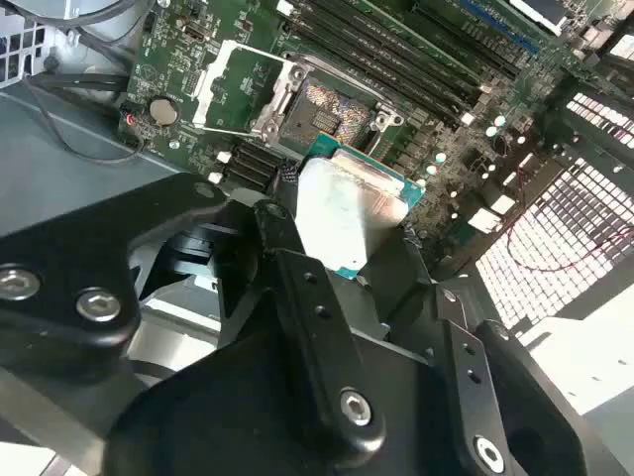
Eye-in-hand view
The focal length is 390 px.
- The point at (125,189) vs the point at (454,284), which is nearer the lens?
Options: the point at (125,189) | the point at (454,284)
- the point at (125,189)
- Depth of the cpu cover at pixel (233,88) from the viewer?
Options: 20.3 cm | 29.0 cm
- 29.0 cm
- Along the camera's viewing axis, how much farther is the point at (544,43) than the point at (26,205)?
Options: 3.4 cm | 4.9 cm | 7.0 cm | 10.1 cm
- 3.4 cm
- How far does the camera sit from the point at (626,135)?
Options: 23.4 cm | 123.5 cm | 70.9 cm | 40.7 cm
- 23.4 cm
- How far off is the point at (328,47) from whoever took this picture?
Options: 12.6 cm | 27.0 cm
- 27.0 cm
- Range to the point at (423,85)?
Options: 18.0 cm | 11.4 cm | 28.3 cm | 44.6 cm
- 28.3 cm
